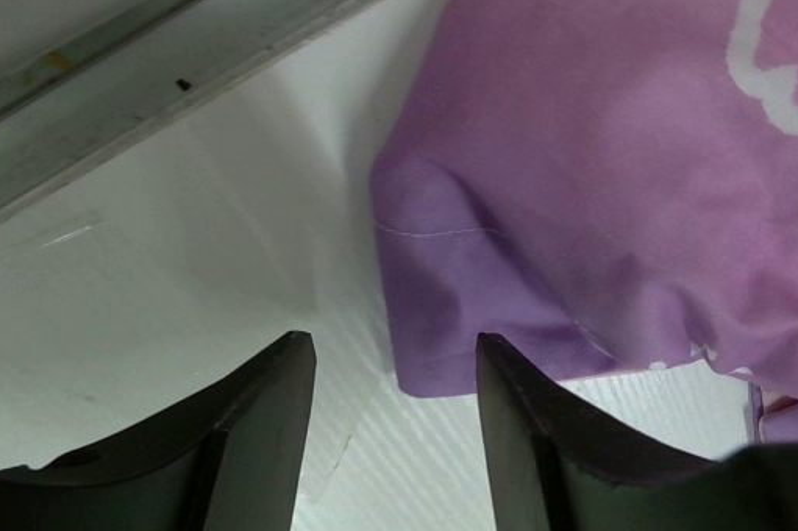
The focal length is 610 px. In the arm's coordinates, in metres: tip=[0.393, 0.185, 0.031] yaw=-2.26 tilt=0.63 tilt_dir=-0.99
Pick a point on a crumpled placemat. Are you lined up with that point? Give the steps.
Crumpled placemat: at (661, 175)
Spot straight below the gripper: (384, 329)
Error right in the picture ≈ 0.060 m
Error up in the picture ≈ 0.040 m
Picture right, in the arm's axes = (cos(yaw), sin(yaw)) = (cos(-2.26), sin(-2.26)) = (-0.636, -0.772)
Picture up, in the arm's axes = (-sin(yaw), cos(yaw)) = (0.772, -0.636)
Move = error right × picture right + error up × picture up = 0.060 × (-0.636, -0.772) + 0.040 × (0.772, -0.636) = (-0.007, -0.072) m
Target = tip + move = (0.393, 0.185) + (-0.007, -0.072) = (0.386, 0.113) m
Length of the move = √((-0.007)² + (-0.072)²) = 0.072 m
Lined up (within 0.02 m)? 0.072 ≥ 0.02, so no
